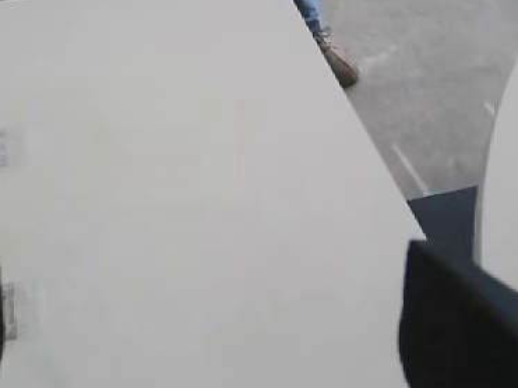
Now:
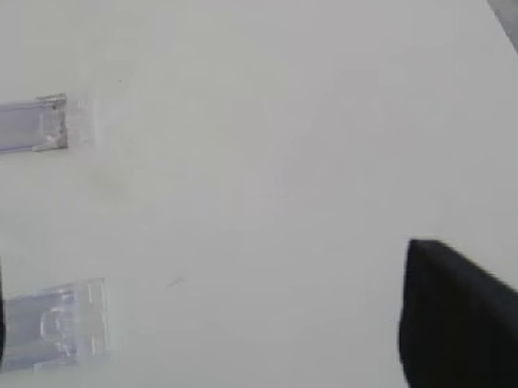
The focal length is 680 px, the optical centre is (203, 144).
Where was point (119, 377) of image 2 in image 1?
out of view
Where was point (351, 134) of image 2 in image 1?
[272, 307]
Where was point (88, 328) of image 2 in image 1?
out of view
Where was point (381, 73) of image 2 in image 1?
[297, 244]
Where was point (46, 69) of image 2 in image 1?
out of view
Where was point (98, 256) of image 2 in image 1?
out of view
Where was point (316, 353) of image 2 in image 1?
out of view
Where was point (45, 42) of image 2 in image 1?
out of view
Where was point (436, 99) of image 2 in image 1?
[344, 268]
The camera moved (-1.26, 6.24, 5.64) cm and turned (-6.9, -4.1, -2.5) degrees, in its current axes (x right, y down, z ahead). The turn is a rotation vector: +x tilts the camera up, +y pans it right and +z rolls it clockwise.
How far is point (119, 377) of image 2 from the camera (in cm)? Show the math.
Match in image 1: out of view, so can't triangulate
Depth ~ 31.8 cm
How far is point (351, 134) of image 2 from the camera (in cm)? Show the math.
Match in image 1: (272, 307)
Lens distortion: small
Corrected for the turn = (272, 307) rotated by (6.9, 4.1, 2.5) degrees = (314, 227)
Shift in y = 227 - 134 = 93 px
Pixels from centre = 227 - 144 = 83 px
Depth = (focal length * move down - pixels from centre * move ahead) / shift = (680 * 6.24 - 83 * 5.64) / 93 = (4243.2 - 468.12) / 93 = 3775.08 / 93 = 40.6 cm
